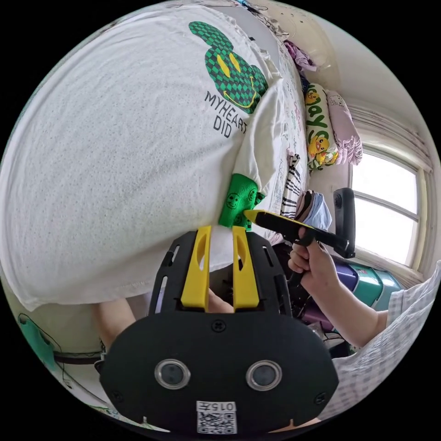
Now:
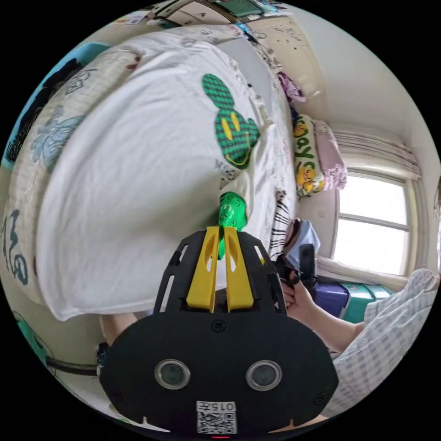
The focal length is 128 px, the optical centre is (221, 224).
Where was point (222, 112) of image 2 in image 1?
[217, 50]
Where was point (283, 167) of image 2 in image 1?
[295, 131]
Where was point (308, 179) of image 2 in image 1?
[321, 150]
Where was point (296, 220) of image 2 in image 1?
[307, 192]
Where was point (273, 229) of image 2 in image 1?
[284, 199]
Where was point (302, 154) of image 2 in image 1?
[315, 122]
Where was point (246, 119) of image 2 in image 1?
[250, 65]
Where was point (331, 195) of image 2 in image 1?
[344, 170]
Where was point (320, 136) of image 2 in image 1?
[334, 106]
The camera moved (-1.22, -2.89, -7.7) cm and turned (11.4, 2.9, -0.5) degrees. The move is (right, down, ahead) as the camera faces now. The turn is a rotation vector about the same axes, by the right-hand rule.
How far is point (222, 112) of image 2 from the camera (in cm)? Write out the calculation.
Match in image 1: (217, 50)
Lens distortion: too large to triangulate
Estimated depth ≈ 21.9 cm
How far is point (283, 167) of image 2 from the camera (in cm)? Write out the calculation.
Match in image 1: (295, 131)
Lens distortion: too large to triangulate
Estimated depth ≈ 66.8 cm
